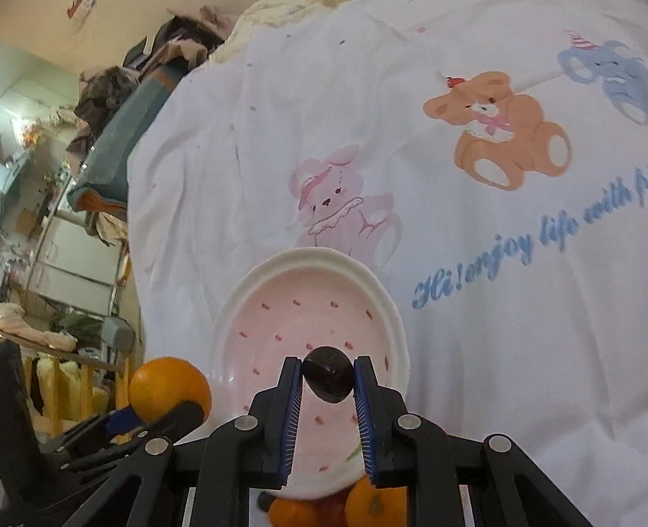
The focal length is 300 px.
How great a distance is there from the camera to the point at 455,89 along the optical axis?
22.6 cm

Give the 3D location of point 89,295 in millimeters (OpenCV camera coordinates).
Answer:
(-1877, 206, 1853)

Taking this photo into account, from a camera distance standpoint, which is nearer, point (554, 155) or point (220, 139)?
point (554, 155)

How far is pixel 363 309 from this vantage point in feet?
0.701

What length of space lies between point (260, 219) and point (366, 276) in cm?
15.3

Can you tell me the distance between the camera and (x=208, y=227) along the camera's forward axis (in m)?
0.367

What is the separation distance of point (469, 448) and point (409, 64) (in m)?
0.346

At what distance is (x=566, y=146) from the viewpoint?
6.10 inches

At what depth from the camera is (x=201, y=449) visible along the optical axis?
65 mm

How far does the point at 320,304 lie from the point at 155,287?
25.3cm

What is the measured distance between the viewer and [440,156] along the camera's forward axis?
214 mm

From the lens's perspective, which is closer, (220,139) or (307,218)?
(307,218)

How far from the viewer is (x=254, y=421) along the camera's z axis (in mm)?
73

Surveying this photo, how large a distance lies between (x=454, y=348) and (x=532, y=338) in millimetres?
51

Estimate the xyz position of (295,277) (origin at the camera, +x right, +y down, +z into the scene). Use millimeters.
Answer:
(-24, 12, 256)

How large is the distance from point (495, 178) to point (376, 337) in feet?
0.466

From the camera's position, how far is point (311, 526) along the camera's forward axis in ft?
0.508

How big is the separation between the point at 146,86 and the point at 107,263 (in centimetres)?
211.2

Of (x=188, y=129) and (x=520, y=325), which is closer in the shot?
(x=520, y=325)

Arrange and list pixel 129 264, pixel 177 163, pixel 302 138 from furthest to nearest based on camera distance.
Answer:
pixel 129 264
pixel 177 163
pixel 302 138

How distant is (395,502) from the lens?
0.391 feet

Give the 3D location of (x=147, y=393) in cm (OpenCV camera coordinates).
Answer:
(-11.7, 8.2, 15.8)

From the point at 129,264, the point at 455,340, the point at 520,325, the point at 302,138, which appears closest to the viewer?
the point at 520,325
